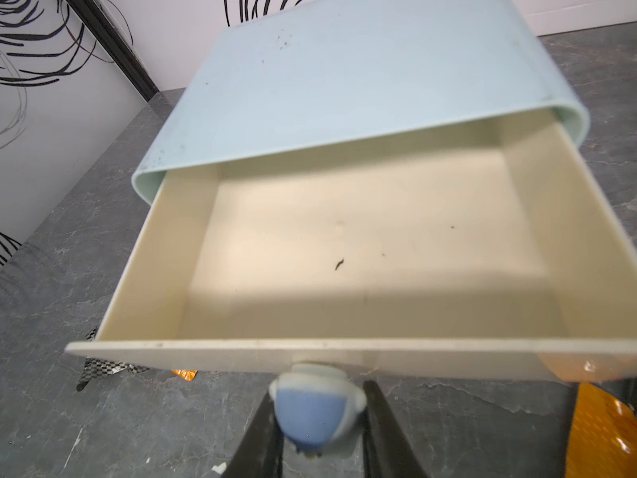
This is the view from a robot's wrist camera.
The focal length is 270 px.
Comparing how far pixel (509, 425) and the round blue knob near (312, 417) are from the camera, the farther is pixel (509, 425).
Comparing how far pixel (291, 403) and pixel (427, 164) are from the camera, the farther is pixel (427, 164).
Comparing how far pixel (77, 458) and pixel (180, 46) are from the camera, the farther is pixel (180, 46).
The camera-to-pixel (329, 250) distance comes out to 131 mm.
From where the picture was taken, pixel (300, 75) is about 127 mm away.
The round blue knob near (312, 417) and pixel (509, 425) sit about 167 mm from each other.
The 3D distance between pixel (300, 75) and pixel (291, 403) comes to 126 mm.
